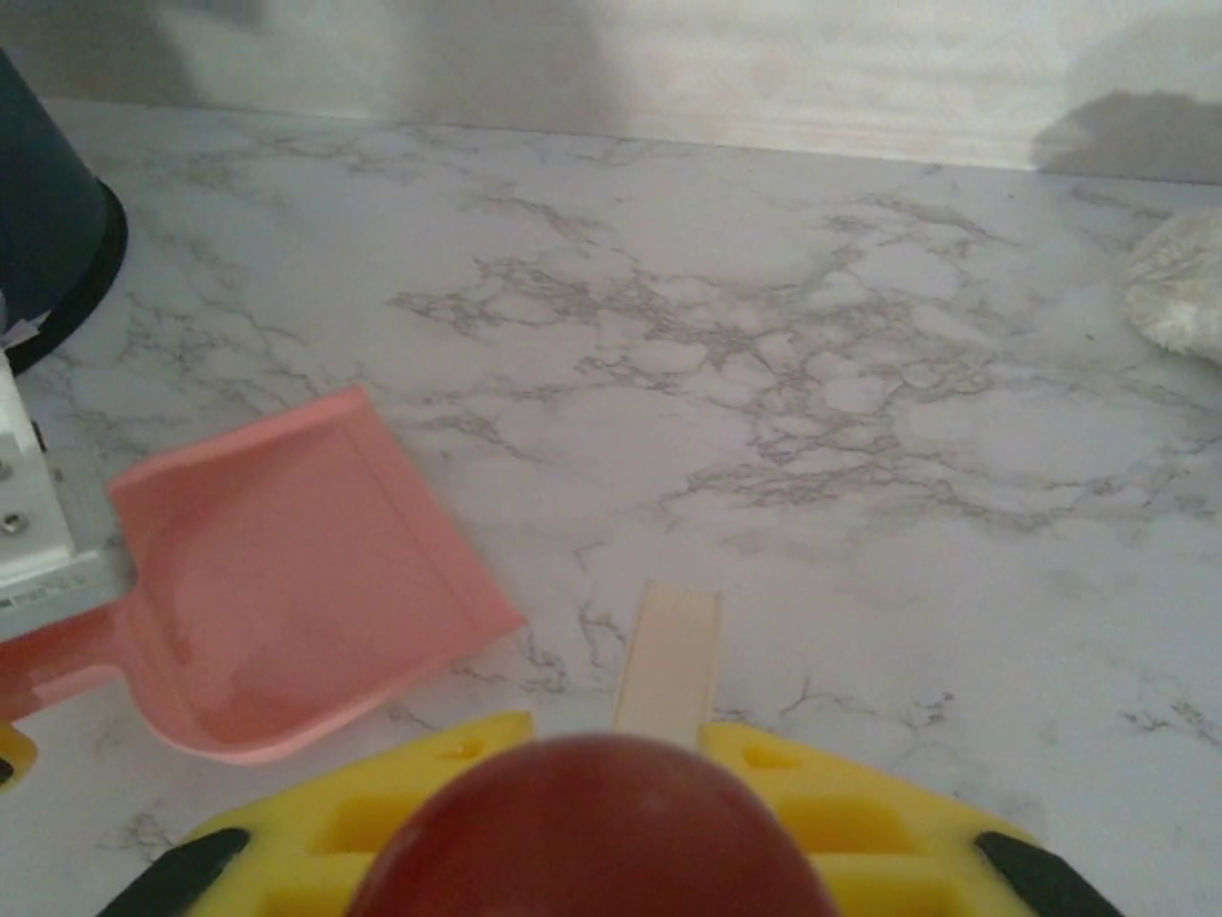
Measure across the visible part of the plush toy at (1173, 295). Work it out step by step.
True span ≈ 6.3 cm
Endpoints: (1173, 216), (1173, 350)
Apparent span = 350 − 216 = 134 px
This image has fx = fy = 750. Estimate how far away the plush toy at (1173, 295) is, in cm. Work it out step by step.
Distance from the camera = focal length × true span ÷ apparent span = 750 × 6.3 ÷ 134 = 35.3 cm
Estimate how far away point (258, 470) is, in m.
0.343
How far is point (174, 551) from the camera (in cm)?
32.1
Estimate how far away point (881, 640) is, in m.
0.300
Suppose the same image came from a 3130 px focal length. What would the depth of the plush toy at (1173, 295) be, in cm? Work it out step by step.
Distance from the camera = focal length × true span ÷ apparent span = 3130 × 6.3 ÷ 134 = 147.2 cm
